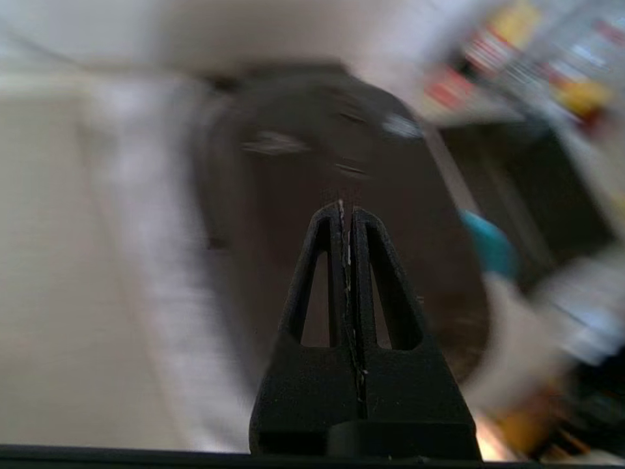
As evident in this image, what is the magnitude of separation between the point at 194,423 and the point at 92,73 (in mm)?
404

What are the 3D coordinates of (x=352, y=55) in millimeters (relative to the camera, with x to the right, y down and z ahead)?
(61, -275, 658)

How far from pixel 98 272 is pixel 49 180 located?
0.129 meters

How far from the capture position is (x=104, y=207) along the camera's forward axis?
49.9 centimetres

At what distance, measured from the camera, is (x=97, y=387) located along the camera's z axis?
0.416 meters

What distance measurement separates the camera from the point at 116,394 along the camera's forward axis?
16.54 inches

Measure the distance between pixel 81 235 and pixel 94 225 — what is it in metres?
0.019

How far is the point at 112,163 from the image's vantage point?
49.7 centimetres

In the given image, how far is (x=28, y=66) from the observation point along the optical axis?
1.432 feet

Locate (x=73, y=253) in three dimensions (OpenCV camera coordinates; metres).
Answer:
(-0.266, 0.022, 0.462)

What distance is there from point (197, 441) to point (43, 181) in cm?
34.2

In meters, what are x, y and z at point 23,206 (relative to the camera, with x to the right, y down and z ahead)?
(-0.323, -0.031, 0.462)

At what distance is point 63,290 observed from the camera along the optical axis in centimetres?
44.1

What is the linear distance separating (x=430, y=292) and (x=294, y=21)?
1.252 ft

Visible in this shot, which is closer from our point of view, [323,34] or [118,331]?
[118,331]

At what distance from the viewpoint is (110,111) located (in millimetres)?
517

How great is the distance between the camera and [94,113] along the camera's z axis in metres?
0.518

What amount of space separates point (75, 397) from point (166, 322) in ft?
0.363

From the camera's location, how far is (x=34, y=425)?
0.380 m

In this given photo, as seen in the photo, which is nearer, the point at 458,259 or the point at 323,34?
the point at 458,259
